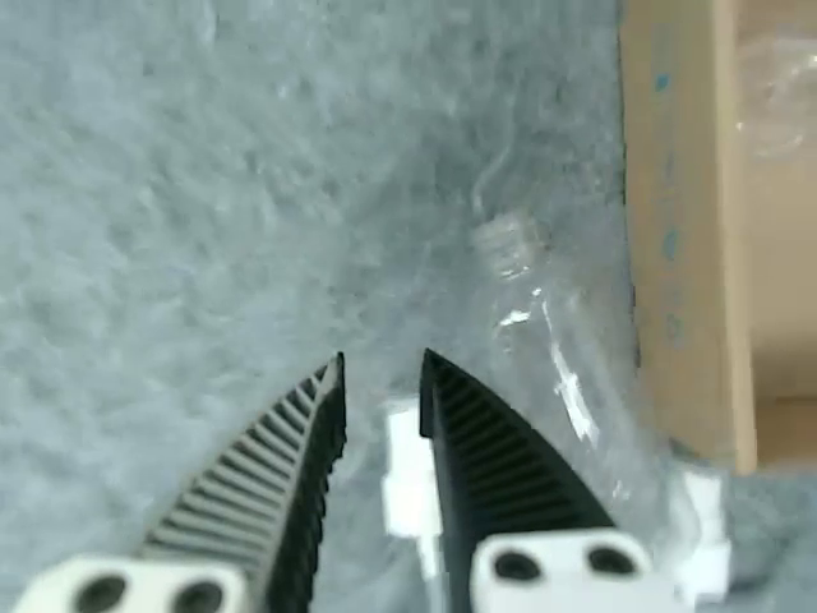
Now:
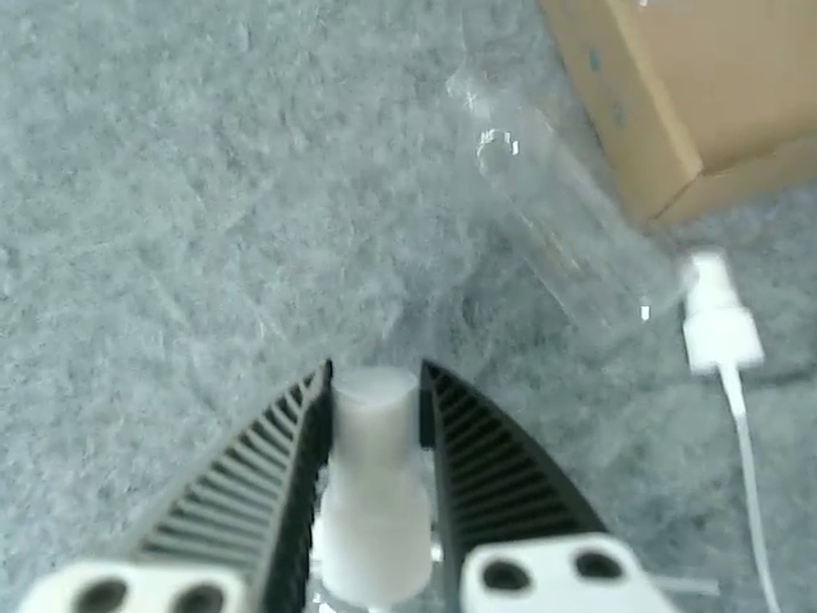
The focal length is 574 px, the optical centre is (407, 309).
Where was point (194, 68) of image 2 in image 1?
[131, 54]
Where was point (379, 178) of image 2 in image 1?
[368, 286]
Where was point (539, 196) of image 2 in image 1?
[553, 354]
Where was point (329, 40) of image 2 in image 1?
[335, 64]
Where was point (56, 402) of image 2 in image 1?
out of view
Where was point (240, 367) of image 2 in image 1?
[164, 483]
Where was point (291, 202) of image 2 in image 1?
[250, 292]
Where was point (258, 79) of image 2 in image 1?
[224, 100]
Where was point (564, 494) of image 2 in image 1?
on the gripper
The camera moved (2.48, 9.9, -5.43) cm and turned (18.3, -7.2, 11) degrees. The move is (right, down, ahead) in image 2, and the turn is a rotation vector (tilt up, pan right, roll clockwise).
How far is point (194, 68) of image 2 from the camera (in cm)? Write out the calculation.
Same point in image 1: (131, 54)
Lens distortion: small
Without the rotation = (131, 54) rotated by (-18.3, 7.2, -11) degrees = (209, 301)
Disparity in y = 301 - 68 = 233 px
Pixels from centre = 301 - 309 = -8 px
Depth = (focal length * move down - pixels from centre * move ahead) / disparity = (574 * 9.9 - (-8) * (-5.43)) / 233 = (5682.6 - 43.44) / 233 = 5639.16 / 233 = 24.2 cm
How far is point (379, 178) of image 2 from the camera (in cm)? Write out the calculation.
Same point in image 1: (368, 286)
Lens distortion: small
Without the rotation = (368, 286) rotated by (-18.3, 7.2, -11) degrees = (455, 474)
Disparity in y = 474 - 178 = 296 px
Pixels from centre = 474 - 309 = 165 px
Depth = (focal length * move down - pixels from centre * move ahead) / disparity = (574 * 9.9 - 165 * (-5.43)) / 296 = (5682.6 - (-895.95)) / 296 = 6578.55 / 296 = 22.2 cm
